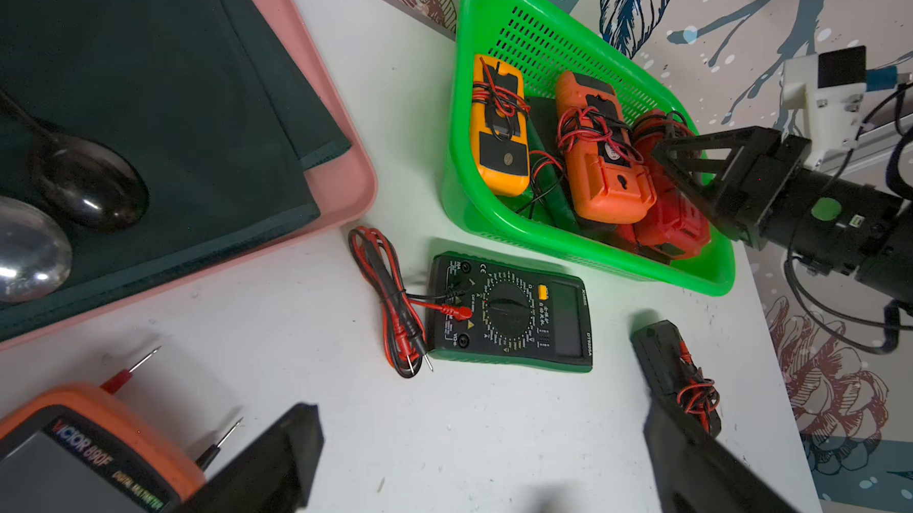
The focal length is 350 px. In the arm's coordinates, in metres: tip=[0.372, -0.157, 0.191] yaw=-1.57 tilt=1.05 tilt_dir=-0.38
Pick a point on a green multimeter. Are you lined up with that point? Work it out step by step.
Green multimeter: at (509, 310)
Where the gripper would land if lowered straight down: (339, 409)
Offset right in the image ≈ 0.119 m
Offset up in the image ≈ 0.069 m
Image right, in the arm's axes = (cos(yaw), sin(yaw)) = (cos(-1.57), sin(-1.57)) = (0.001, -1.000)
Image up, in the arm's axes = (-sin(yaw), cos(yaw)) = (1.000, 0.001)
Move = offset right × image right + offset up × image up = 0.119 × (0.001, -1.000) + 0.069 × (1.000, 0.001) = (0.069, -0.119) m
New position = tip + move = (0.372, -0.157) + (0.069, -0.119) = (0.441, -0.276) m
Length of the move = √(0.069² + (-0.119)²) = 0.138 m
Lined up (within 0.02 m)? 0.138 ≥ 0.02, so no
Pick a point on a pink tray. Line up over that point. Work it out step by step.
Pink tray: at (340, 196)
Where the gripper would land if lowered straight down: (339, 409)
Offset right in the image ≈ -0.026 m
Offset up in the image ≈ 0.141 m
Image right, in the arm's axes = (cos(yaw), sin(yaw)) = (cos(-1.57), sin(-1.57)) = (0.001, -1.000)
Image up, in the arm's axes = (-sin(yaw), cos(yaw)) = (1.000, 0.001)
Move = offset right × image right + offset up × image up = -0.026 × (0.001, -1.000) + 0.141 × (1.000, 0.001) = (0.141, 0.026) m
New position = tip + move = (0.372, -0.157) + (0.141, 0.026) = (0.513, -0.131) m
Length of the move = √(0.141² + 0.026²) = 0.143 m
Already lined up (within 0.02 m)? 0.143 ≥ 0.02, so no
